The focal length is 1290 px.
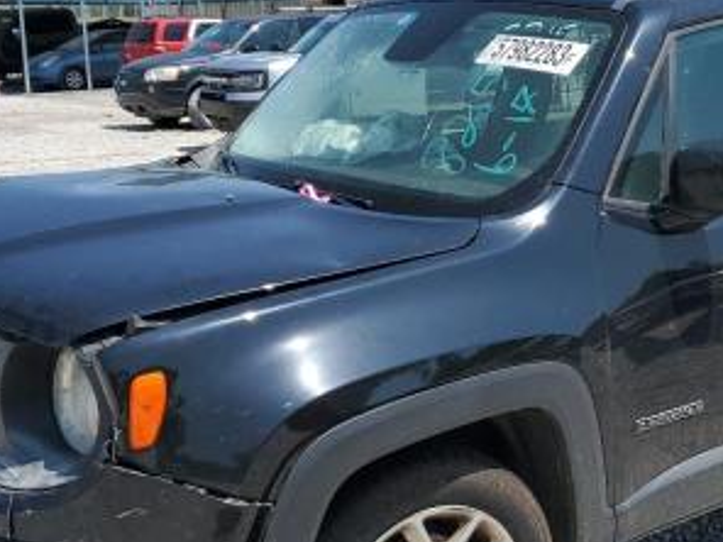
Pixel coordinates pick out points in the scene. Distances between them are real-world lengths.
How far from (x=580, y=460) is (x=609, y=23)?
3.87 ft

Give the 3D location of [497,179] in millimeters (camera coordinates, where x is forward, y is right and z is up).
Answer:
(3316, 347, 233)

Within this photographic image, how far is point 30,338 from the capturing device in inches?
109

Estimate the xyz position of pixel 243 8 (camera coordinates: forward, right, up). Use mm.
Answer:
(39445, -3412, 7663)

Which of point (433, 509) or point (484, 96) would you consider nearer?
point (433, 509)

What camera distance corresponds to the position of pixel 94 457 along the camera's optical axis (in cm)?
263

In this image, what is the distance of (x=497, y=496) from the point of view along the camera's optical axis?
3007 mm

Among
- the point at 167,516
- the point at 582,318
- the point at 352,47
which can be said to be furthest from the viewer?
the point at 352,47

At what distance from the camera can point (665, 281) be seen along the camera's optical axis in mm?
3263

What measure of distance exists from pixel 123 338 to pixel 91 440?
217 mm

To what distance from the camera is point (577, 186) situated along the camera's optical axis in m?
3.21

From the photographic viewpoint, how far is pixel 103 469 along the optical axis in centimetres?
261

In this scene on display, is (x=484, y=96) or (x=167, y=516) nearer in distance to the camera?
(x=167, y=516)

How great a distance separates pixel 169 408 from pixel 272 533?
333 mm

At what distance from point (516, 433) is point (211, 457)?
0.85m

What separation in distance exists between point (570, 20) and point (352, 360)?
1337mm

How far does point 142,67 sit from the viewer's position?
19.3 metres

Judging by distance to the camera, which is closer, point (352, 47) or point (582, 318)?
point (582, 318)

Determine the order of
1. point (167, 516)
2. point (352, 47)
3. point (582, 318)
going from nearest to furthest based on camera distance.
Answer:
point (167, 516) → point (582, 318) → point (352, 47)

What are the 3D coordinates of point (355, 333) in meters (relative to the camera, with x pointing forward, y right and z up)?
(2.77, -0.01, -0.13)

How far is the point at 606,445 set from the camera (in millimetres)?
3180

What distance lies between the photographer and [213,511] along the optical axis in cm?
262

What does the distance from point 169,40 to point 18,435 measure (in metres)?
22.0
